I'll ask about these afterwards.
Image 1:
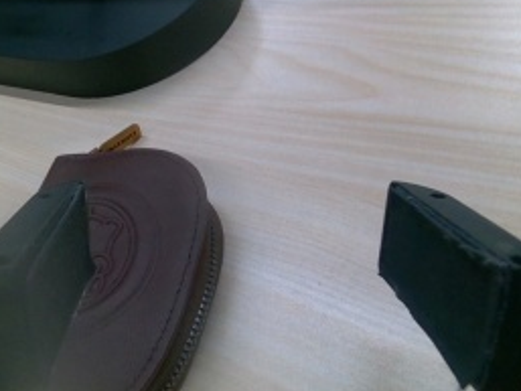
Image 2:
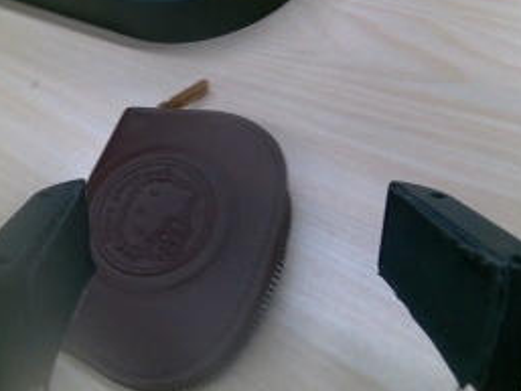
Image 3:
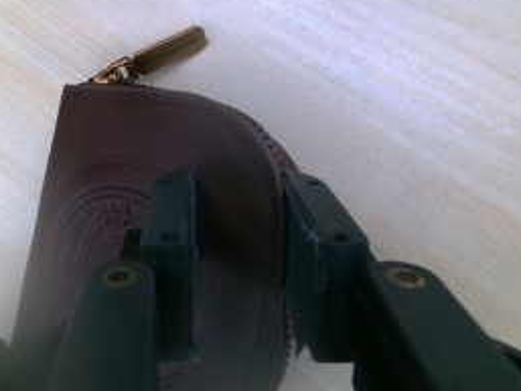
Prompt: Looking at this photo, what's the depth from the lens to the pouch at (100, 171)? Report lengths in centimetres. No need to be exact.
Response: 11cm, roughly.

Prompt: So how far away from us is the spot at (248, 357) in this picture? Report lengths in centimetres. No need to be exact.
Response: Roughly 10cm from the viewpoint.

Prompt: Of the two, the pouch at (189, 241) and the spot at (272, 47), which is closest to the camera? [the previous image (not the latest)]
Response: The pouch at (189, 241), I think.

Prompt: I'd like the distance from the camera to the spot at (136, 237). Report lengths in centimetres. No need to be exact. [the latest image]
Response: The camera is 9cm from the spot at (136, 237).

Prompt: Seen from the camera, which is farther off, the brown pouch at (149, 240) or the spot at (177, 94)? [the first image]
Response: Farther: the spot at (177, 94)

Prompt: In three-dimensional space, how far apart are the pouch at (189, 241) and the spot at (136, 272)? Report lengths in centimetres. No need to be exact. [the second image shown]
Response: Close to 2cm.

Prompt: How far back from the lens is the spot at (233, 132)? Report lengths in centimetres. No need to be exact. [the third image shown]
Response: Approximately 10cm.

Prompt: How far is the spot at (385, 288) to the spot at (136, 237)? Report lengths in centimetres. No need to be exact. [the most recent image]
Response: Approximately 5cm.

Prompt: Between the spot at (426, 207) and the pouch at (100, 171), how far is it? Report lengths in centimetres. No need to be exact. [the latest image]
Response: It comes to 10cm.

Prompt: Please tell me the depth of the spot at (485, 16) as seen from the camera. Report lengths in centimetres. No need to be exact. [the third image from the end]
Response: 22cm from the camera.

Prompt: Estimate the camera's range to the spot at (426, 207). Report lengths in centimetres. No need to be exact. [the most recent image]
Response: I'd estimate 14cm.

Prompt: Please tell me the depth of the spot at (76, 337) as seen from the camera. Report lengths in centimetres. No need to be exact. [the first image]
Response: 14cm or so.

